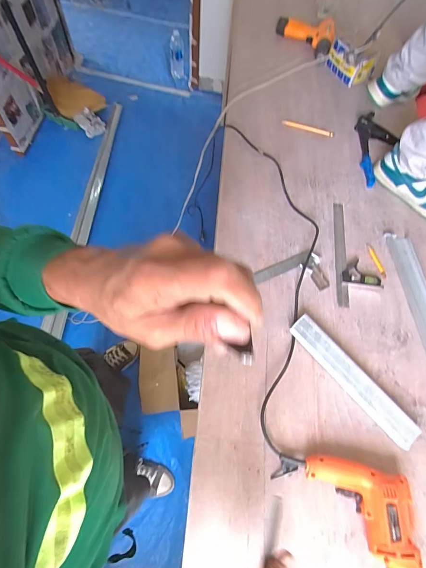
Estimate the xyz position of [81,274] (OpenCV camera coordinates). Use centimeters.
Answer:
(-10.4, -0.7, 25.7)

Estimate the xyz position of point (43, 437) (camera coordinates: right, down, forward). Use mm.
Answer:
(-146, 132, 275)

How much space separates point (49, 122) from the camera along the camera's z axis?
1.83m

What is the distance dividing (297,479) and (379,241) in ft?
1.91

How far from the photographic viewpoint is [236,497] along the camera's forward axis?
59.5 cm

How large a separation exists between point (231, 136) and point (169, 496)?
1.24 meters

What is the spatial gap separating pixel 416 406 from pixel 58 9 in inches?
95.78

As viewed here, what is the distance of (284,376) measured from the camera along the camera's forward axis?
2.233 ft

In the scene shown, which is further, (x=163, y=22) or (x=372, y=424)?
(x=163, y=22)

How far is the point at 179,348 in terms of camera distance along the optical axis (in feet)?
4.23

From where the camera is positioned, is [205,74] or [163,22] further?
[163,22]

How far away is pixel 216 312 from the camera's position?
0.19 m

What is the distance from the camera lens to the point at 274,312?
0.74m

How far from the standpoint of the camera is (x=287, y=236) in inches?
32.11

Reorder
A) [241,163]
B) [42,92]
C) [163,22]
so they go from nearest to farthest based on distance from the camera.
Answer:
[241,163] < [42,92] < [163,22]

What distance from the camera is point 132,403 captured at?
125.2 cm

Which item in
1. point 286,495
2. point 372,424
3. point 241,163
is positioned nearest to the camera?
point 286,495

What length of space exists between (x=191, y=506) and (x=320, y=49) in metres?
1.35

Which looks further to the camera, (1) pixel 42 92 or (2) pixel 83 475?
(1) pixel 42 92

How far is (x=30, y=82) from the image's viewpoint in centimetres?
168.4

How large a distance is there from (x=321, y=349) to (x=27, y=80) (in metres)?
1.92

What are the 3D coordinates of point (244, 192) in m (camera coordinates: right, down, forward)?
(0.083, -0.242, 0.882)

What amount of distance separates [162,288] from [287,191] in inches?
30.29
